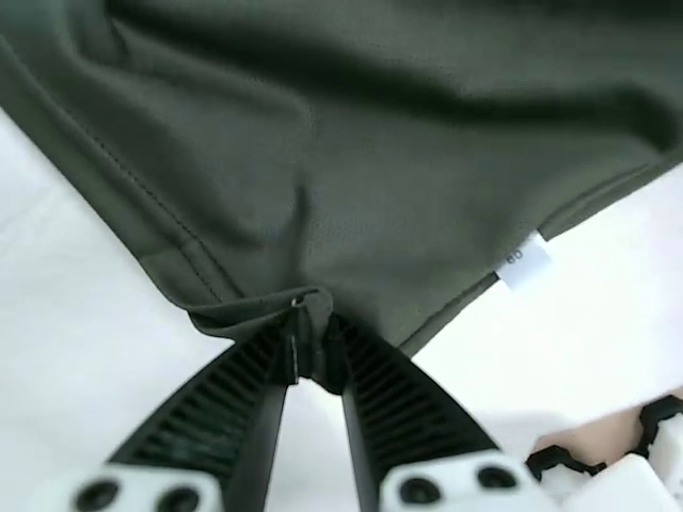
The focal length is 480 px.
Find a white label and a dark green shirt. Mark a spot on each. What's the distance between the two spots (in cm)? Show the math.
White label: pixel (525, 264), depth ≈ 17.9 cm
Dark green shirt: pixel (352, 160), depth ≈ 15.6 cm
Gap across the image ≈ 7.3 cm
Depth gap = 17.9 - 15.6 = 2.3 cm
Straight-line distance = √(gap across the image² + depth gap²) = √(7.3² + 2.3²) = 7.7 cm
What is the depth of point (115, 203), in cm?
15.7
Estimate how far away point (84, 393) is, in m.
0.197
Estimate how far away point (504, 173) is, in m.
0.158
